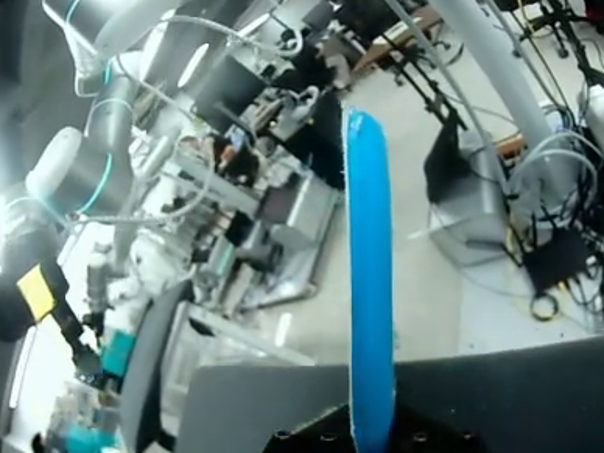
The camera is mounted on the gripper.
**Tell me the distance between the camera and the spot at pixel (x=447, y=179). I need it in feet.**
3

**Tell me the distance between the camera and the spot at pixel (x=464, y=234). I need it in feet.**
3

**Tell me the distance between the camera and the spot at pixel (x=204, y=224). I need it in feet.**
13

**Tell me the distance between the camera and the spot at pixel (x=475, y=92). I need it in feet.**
6

